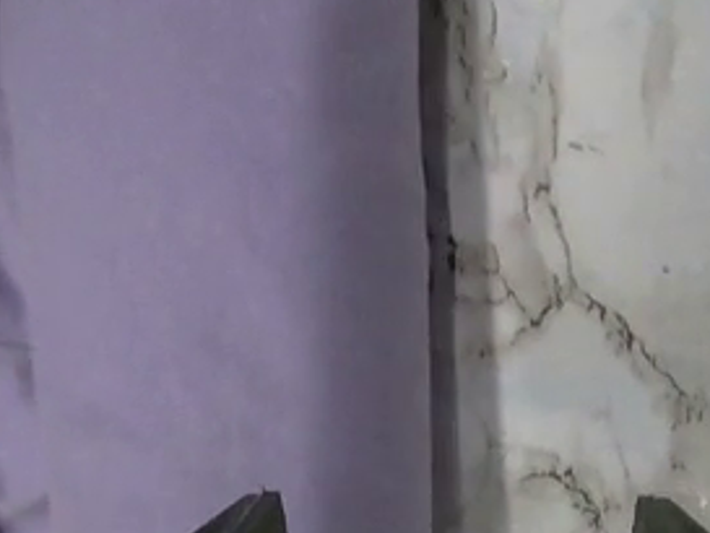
Query: what depth is point (310, 339) at
(in cm)
Result: 18.2 centimeters
Query: Report the depth value at point (474, 354). (in cm)
Result: 20.5 centimeters
Query: Depth reading at point (417, 19), in cm?
Result: 19.3 centimeters
Query: Length of the straight line joining point (310, 339) and point (557, 328), in cm?
Result: 4.8 centimeters
Query: What's the z-distance of point (378, 326) from the camera, in cm?
Result: 18.6 centimeters
Query: Report the depth value at point (300, 497). (in cm)
Result: 18.3 centimeters
Query: How far away from the viewer does point (485, 284) sit, in cm?
Result: 20.2 centimeters
